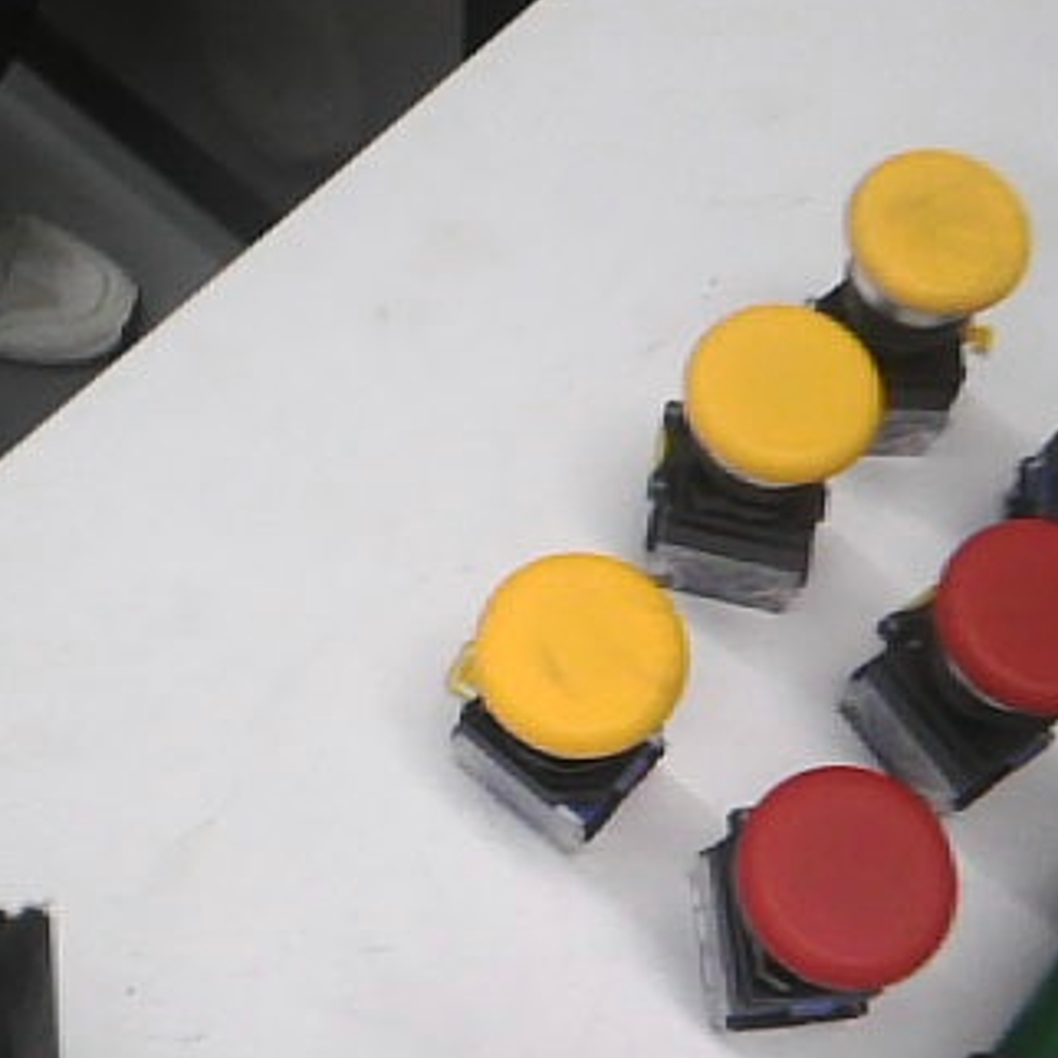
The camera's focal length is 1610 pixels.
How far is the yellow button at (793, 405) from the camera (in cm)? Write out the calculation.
Physical size: about 3.8 cm
Endpoints: (714, 326), (849, 461)
Size in the image = sqrt((849 - 714)^2 + (461 - 326)^2) = 191 px
Depth = focal length * physical size / size in the image = 1610 * 3.8 / 191 = 32.0 cm
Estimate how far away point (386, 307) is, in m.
0.39
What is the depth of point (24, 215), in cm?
118.4
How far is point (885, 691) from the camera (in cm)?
33.8
